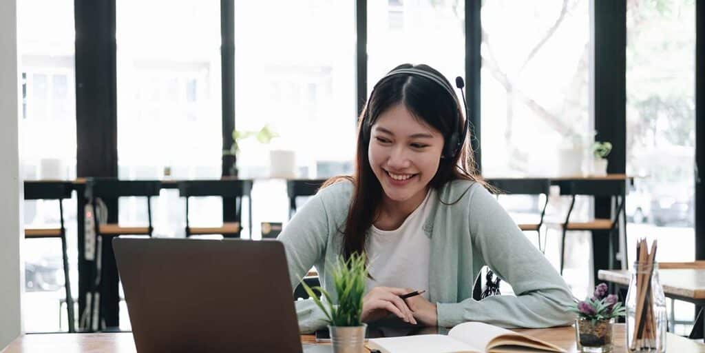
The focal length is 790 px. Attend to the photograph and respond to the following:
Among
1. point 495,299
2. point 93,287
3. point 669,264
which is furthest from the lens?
point 93,287

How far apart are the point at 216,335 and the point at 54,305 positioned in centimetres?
487

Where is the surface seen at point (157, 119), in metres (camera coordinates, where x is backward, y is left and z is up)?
(-5.81, 1.44, 0.42)

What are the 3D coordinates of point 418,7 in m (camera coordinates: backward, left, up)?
(-6.18, -0.52, 1.33)

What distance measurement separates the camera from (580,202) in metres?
5.98

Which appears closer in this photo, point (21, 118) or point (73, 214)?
point (21, 118)

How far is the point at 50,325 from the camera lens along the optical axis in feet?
17.8

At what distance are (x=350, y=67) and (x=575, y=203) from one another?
78.9 inches

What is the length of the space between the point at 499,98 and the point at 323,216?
4.55 m

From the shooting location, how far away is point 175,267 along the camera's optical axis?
1074mm

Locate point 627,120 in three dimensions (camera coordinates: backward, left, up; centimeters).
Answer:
(-596, -208, 42)

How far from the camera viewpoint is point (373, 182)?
182 centimetres

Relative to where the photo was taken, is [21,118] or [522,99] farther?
[522,99]

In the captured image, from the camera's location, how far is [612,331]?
127cm

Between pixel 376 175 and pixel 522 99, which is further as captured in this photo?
pixel 522 99

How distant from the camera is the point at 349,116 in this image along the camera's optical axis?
6.06 meters

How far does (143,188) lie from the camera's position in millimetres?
4922

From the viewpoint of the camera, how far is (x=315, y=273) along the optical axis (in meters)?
2.37

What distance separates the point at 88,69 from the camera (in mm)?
5602

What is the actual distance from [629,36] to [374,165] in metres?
4.89

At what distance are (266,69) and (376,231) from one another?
4294 millimetres

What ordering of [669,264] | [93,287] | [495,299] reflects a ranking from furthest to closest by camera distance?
1. [93,287]
2. [669,264]
3. [495,299]

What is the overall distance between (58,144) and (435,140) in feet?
14.9
